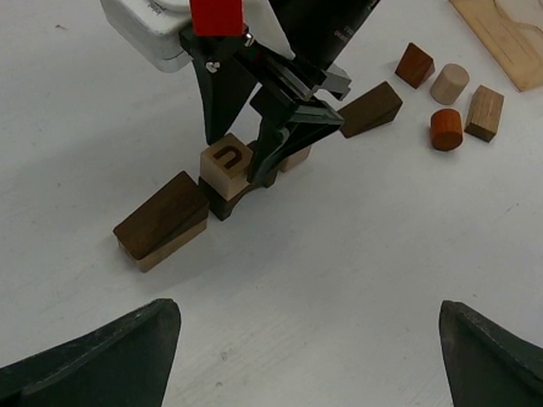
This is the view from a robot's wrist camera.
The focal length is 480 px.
The tan cylinder at pixel (x=450, y=82) — how far ahead of the fingertips along the approach axis? Reply in plain English.
The fingertips would draw even with the tan cylinder at pixel (x=450, y=82) after a forward move of 35.9 centimeters.
how far is the hand from the brown block at pixel (x=486, y=106) at the finger tips
Reply in plain English.
From the end effector fingertips to the brown block at pixel (x=486, y=106) it is 42.3 centimeters.
aligned with the reddish block at pixel (x=215, y=1) within 4.2 centimeters? Reply YES or NO.
NO
Given the gripper's current pointing direction, how far ahead of the fingertips is the reddish block at pixel (x=215, y=1)? Reply in plain English.
In the gripper's forward direction, the gap from the tips to the reddish block at pixel (x=215, y=1) measures 10.2 centimeters.
what's the side-to-side gap from the fingers to the tan cylinder at pixel (x=450, y=82)
Reply in plain English.
The sideways correction needed to align the end effector with the tan cylinder at pixel (x=450, y=82) is 13.0 centimeters to the right.
